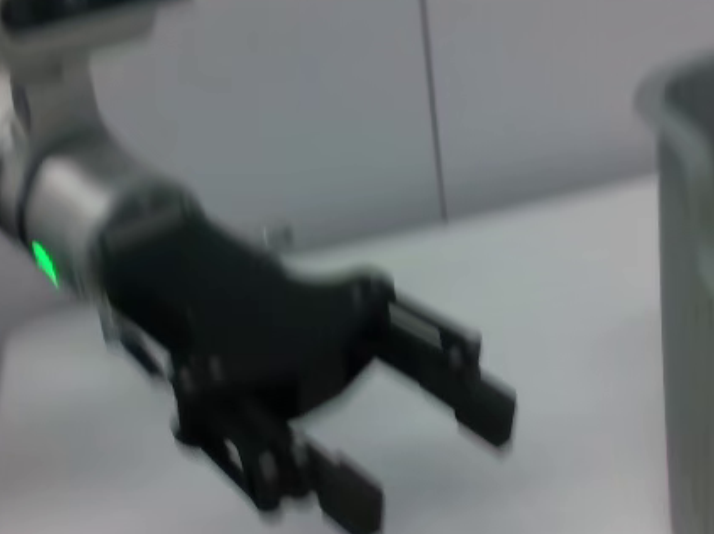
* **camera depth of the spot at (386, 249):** 67.8 cm
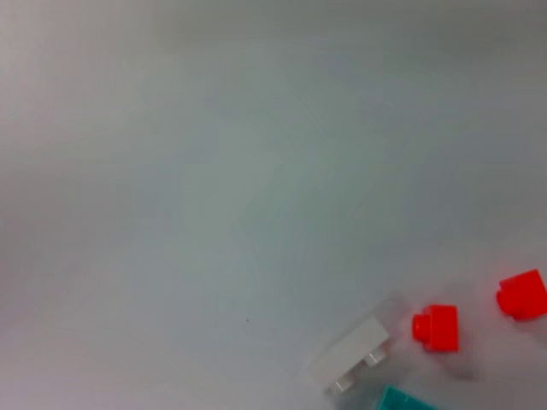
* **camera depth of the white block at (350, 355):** 19.4 cm
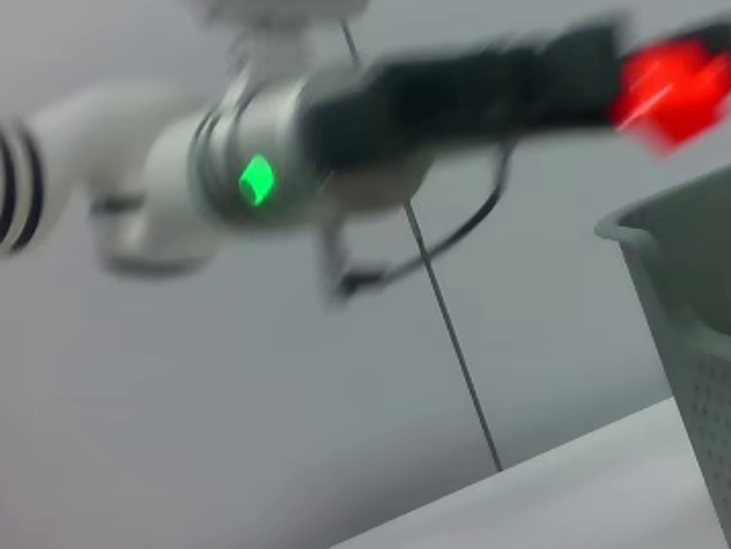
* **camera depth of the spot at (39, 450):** 82.7 cm
